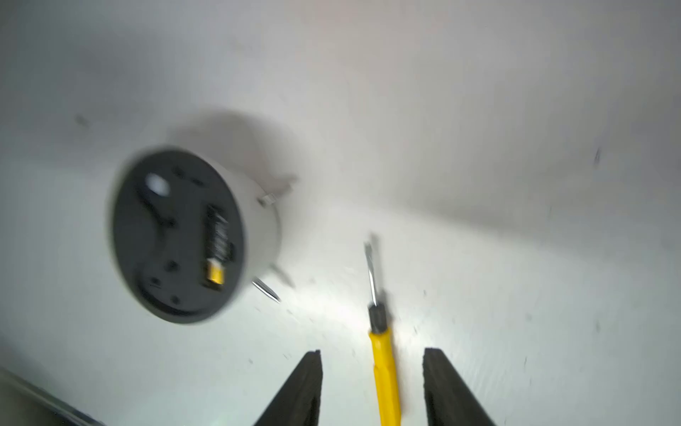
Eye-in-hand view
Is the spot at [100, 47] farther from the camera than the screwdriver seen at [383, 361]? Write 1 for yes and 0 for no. 1
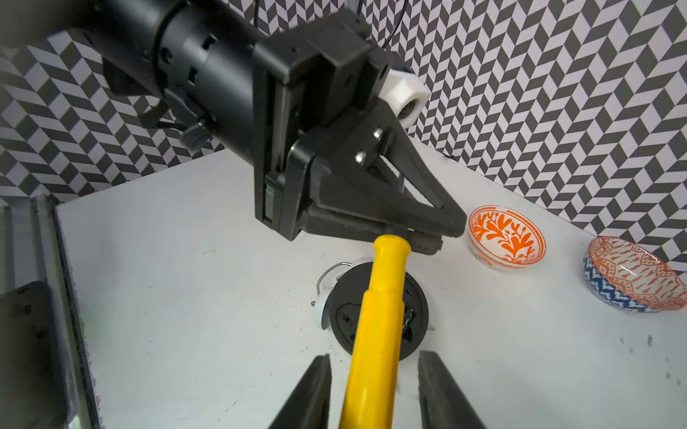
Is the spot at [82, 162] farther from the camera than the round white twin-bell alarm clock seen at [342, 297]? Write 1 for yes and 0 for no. 1
